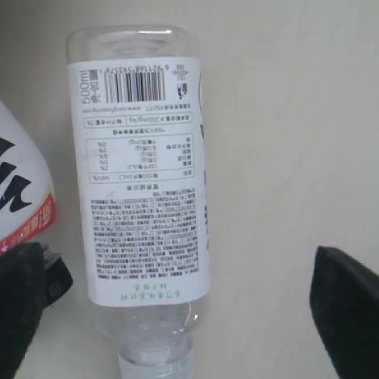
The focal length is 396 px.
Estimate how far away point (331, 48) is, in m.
0.226
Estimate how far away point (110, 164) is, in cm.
17.1
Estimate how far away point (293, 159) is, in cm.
23.6
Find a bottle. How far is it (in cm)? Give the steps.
Position in the image: (140, 177)
Opposite edges: (80, 206), (205, 199)
Apparent size = sqrt((205 - 80)**2 + (206 - 199)**2) = 125 px
Physical size ~ 5.7 cm
Depth = focal length * physical size / apparent size = 396 * 5.7 / 125 = 18.1 cm
